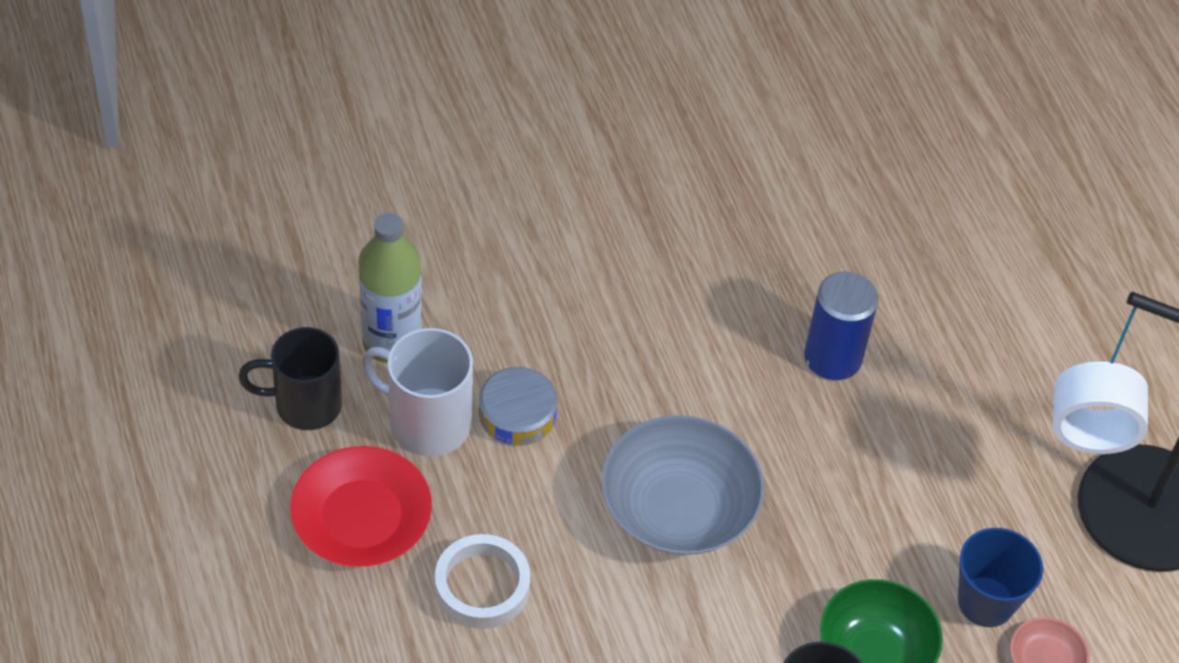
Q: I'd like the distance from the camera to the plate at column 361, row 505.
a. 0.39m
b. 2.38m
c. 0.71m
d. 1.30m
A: b
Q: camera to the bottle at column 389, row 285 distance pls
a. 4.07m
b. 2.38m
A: b
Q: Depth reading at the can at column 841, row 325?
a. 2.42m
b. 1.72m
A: a
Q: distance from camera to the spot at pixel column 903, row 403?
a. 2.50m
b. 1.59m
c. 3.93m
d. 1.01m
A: a
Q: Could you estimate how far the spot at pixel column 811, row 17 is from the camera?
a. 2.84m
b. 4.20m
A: a
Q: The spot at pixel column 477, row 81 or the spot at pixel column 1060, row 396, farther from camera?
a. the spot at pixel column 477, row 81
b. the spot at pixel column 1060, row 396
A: a
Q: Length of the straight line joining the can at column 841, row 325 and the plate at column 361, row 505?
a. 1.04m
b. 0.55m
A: b
